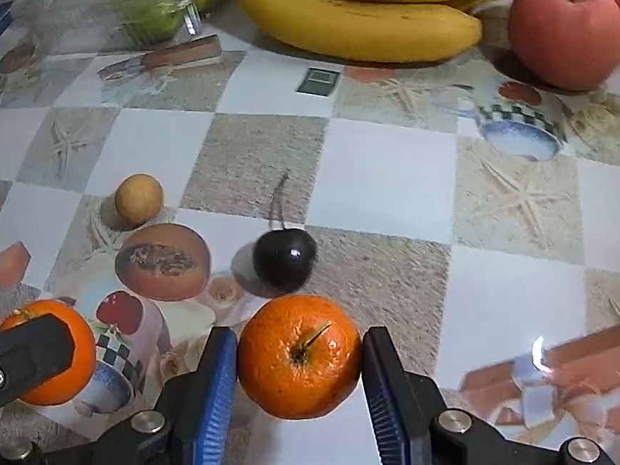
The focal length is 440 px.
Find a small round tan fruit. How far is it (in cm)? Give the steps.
Pixel: (137, 199)
Opposite edges: (119, 215), (157, 182)
Size in pixels = sqrt((157 - 119)^2 + (215 - 182)^2) = 50 px
Physical size: about 2.5 cm
Depth = focal length * physical size / size in pixels = 440 * 2.5 / 50 = 22.0 cm
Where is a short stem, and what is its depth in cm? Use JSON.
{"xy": [299, 356], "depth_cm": 11.2}
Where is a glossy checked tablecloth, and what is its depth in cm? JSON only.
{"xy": [441, 200], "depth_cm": 19.6}
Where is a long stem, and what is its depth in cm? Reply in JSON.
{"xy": [278, 207], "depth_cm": 20.8}
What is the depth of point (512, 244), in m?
0.18
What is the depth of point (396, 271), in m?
0.18
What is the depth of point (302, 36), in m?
0.24
